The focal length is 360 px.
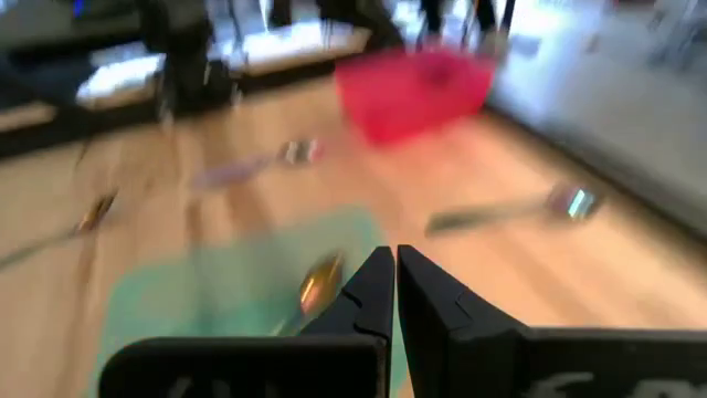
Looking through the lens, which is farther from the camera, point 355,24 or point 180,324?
point 355,24

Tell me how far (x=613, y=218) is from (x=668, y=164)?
1.823 metres

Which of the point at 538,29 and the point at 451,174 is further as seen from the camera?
the point at 538,29

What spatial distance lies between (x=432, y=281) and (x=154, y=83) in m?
0.711

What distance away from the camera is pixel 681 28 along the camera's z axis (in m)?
2.752

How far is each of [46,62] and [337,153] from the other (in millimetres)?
717

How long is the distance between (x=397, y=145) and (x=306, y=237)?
18.1cm

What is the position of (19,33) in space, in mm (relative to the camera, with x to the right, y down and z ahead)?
(-697, -337, 726)

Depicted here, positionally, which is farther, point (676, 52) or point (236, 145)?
point (676, 52)

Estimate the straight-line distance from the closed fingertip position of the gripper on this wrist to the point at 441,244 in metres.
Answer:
0.239

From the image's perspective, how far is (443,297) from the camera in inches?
2.78

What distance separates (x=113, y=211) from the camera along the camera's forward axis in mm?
401

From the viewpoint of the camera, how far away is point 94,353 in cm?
27.7

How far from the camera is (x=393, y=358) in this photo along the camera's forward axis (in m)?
0.261

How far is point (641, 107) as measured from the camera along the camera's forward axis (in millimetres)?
2074

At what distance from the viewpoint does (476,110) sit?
48.0 cm

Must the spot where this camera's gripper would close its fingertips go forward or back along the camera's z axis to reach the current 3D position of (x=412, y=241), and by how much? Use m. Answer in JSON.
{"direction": "forward", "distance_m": 0.234}

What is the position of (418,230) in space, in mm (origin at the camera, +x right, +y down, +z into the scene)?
(57, 31, 354)

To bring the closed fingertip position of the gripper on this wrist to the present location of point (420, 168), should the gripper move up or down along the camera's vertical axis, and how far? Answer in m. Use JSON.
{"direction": "up", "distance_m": 0.054}

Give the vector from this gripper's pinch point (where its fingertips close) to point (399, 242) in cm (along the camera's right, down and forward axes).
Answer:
(2.7, 2.4, 23.4)

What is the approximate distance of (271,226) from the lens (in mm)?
371

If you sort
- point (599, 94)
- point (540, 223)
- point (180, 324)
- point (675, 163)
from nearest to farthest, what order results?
point (180, 324), point (540, 223), point (675, 163), point (599, 94)

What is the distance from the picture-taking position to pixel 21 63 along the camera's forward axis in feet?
2.378

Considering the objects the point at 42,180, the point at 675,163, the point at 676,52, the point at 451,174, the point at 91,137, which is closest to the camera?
the point at 451,174

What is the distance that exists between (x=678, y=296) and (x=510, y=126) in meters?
0.263

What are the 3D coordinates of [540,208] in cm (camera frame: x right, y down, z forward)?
(18.5, 1.0, 36.5)

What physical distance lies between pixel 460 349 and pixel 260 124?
1.699ft
